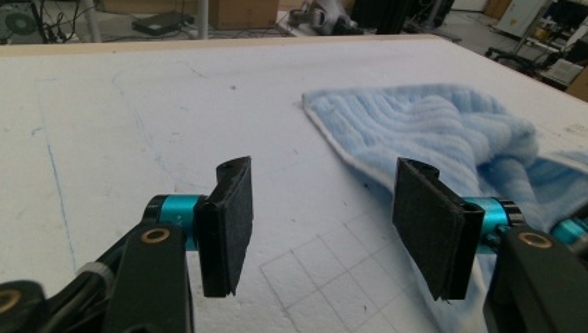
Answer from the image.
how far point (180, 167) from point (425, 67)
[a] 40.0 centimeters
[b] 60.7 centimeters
a
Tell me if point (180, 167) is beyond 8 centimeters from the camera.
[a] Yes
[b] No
a
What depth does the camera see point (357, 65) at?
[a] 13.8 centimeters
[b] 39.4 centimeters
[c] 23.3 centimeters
b
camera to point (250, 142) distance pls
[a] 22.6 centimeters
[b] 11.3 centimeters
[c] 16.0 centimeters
a
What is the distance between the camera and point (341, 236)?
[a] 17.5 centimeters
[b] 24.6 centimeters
a
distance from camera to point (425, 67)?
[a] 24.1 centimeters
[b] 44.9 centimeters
b
